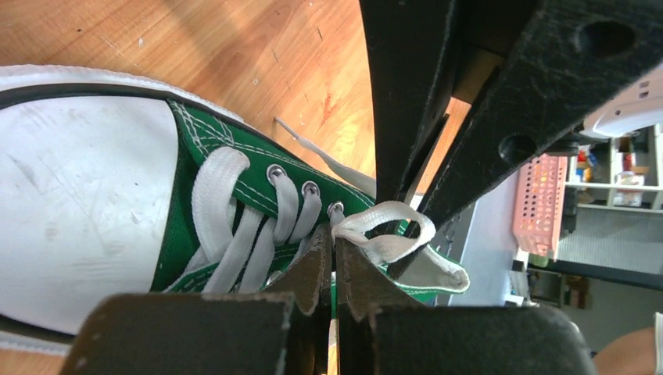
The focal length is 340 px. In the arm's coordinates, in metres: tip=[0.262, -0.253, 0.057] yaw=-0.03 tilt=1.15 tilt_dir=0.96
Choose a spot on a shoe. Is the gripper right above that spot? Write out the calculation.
Shoe: at (159, 202)
Going straight down, the gripper lands at: (315, 227)
Gap right in the picture ≈ -0.071 m
Gap up in the picture ≈ 0.015 m
Picture right, in the arm's axes = (cos(yaw), sin(yaw)) = (cos(-0.03), sin(-0.03)) = (1.000, -0.030)
Picture up, in the arm's axes = (-sin(yaw), cos(yaw)) = (0.030, 1.000)
Move = gap right * picture right + gap up * picture up = -0.071 * (1.000, -0.030) + 0.015 * (0.030, 1.000) = (-0.071, 0.017) m
New position = tip + move = (0.262, -0.253) + (-0.071, 0.017) = (0.191, -0.236) m
Distance to move = sqrt((-0.071)^2 + 0.017^2) = 0.073 m
Lined up (within 0.02 m)? 0.073 >= 0.02, so no
